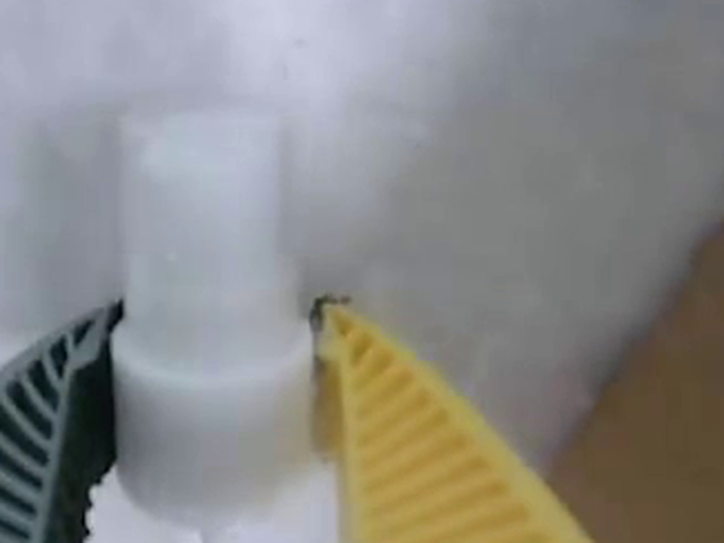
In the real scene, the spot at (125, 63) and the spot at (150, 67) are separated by 0.3 cm, point to point.
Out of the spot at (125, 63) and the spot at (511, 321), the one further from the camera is the spot at (511, 321).
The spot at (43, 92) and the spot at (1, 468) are 4.8 cm apart.
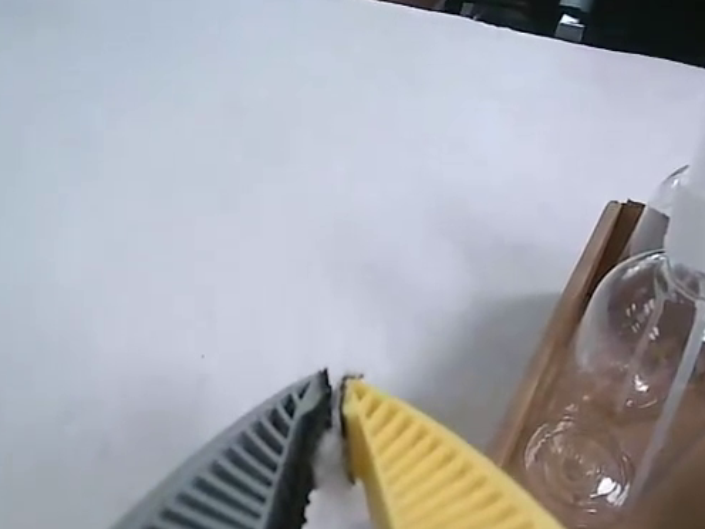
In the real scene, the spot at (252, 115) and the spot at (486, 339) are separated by 16.2 cm, point to point.
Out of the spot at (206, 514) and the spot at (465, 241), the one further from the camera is the spot at (465, 241).
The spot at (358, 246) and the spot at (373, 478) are 17.1 cm apart.
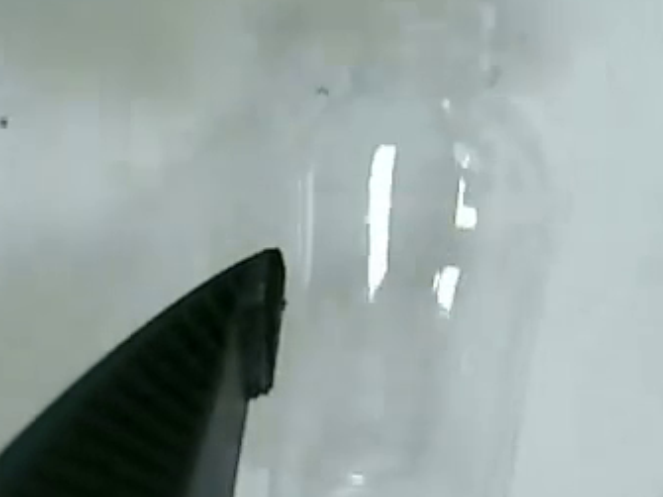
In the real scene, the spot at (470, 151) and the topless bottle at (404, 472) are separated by 7.1 cm, point to point.
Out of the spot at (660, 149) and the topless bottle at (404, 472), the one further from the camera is the topless bottle at (404, 472).
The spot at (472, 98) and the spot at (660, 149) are 3.6 cm apart.
